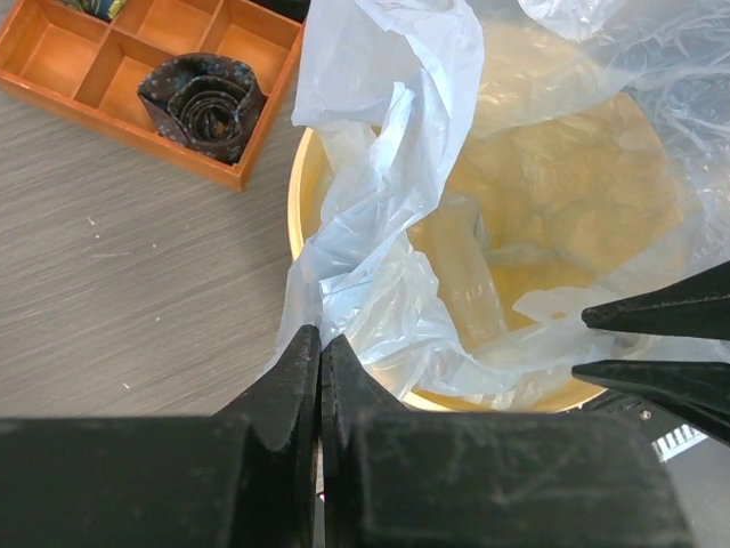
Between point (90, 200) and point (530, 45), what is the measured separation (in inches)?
16.39

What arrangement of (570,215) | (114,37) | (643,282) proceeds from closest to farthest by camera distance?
1. (643,282)
2. (570,215)
3. (114,37)

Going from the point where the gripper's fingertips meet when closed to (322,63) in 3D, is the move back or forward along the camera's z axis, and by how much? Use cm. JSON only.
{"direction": "forward", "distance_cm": 1.9}

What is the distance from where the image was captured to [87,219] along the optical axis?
0.47m

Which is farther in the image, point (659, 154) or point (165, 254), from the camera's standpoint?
point (165, 254)

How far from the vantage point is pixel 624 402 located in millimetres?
552

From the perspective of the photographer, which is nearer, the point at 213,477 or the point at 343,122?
the point at 213,477

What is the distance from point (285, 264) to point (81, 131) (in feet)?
0.82

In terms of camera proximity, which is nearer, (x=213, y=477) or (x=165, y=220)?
(x=213, y=477)

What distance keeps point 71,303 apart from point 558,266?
0.44 metres

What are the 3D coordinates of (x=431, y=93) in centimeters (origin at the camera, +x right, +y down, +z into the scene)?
(1.9, -5.4, 14.8)

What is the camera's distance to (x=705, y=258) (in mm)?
258

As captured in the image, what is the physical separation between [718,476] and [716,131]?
1.503 feet

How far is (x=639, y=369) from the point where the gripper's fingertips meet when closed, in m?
0.14

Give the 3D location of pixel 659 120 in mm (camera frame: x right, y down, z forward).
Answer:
(172, -90, 300)

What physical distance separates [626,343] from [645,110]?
0.15 m

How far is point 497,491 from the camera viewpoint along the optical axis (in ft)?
0.10

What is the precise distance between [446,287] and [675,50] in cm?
20.6

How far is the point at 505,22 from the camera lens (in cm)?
31.1

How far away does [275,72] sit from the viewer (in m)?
0.53

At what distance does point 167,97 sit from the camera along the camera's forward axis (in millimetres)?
443

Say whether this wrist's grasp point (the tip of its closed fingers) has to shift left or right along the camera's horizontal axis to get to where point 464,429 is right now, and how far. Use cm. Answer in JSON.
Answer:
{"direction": "right", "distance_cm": 2.1}

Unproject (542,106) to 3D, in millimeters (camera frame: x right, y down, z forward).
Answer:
(114, -108, 327)

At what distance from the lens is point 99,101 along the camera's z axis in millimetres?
481

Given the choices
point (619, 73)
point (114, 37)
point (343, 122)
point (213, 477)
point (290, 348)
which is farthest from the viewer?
point (114, 37)

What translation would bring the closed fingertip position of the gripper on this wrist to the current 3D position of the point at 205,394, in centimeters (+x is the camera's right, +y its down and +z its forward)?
(-14.1, 9.8, 32.0)

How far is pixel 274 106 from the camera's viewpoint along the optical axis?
1.590ft
